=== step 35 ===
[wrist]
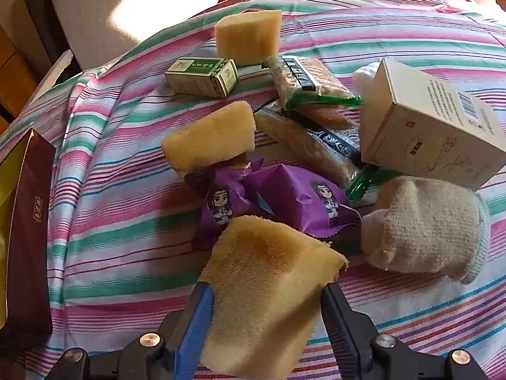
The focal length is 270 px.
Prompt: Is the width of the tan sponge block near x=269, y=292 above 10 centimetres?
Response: no

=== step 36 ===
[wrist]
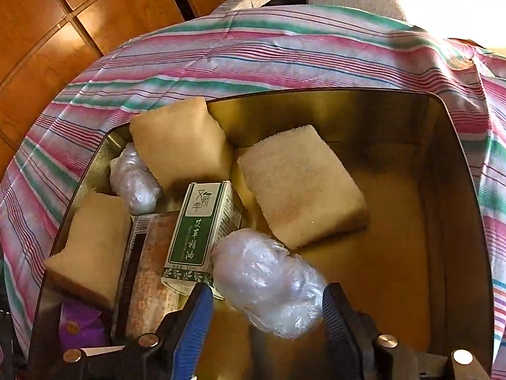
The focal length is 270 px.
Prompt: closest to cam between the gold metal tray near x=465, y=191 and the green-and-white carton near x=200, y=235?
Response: the gold metal tray

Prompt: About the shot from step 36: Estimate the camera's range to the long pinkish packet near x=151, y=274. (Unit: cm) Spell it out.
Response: sixteen centimetres

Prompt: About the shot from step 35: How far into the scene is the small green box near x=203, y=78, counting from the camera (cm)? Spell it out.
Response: twenty-three centimetres

